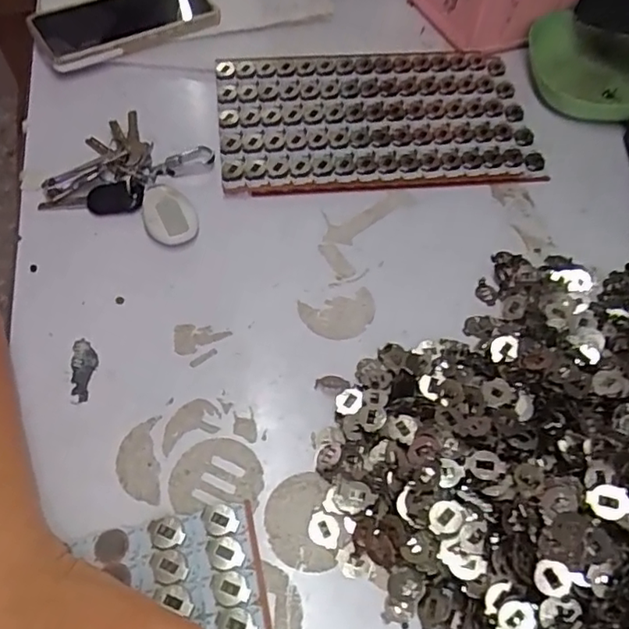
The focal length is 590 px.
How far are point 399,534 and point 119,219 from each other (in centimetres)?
30.4

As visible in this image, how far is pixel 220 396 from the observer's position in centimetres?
37.6

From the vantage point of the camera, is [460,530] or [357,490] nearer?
[460,530]

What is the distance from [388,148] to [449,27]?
0.671 ft

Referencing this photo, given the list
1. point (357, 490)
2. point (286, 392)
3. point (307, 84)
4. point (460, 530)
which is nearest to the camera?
point (460, 530)

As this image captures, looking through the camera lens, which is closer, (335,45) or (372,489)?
(372,489)

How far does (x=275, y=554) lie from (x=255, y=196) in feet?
0.89

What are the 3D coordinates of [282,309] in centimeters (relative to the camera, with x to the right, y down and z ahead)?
(-2.2, -0.4, 41.4)

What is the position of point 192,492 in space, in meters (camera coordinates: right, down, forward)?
(-0.071, 0.104, 0.344)

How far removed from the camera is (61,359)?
38.9 centimetres

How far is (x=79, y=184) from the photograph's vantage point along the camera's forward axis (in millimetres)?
458

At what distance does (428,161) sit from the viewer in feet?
1.59

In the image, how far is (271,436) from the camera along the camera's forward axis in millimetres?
365

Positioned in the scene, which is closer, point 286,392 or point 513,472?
point 513,472

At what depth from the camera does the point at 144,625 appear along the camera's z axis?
27.1cm

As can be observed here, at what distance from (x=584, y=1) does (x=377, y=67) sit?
0.20 m

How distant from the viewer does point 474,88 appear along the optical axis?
20.51 inches

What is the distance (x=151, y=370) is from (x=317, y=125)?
254 millimetres

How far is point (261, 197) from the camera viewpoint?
0.47 meters

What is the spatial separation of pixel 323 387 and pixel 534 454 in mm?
133

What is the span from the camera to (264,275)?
42.9 centimetres

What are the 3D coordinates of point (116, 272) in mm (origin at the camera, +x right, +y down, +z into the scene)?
(-142, -30, 422)

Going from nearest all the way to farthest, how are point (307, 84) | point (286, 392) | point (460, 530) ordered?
point (460, 530) → point (286, 392) → point (307, 84)
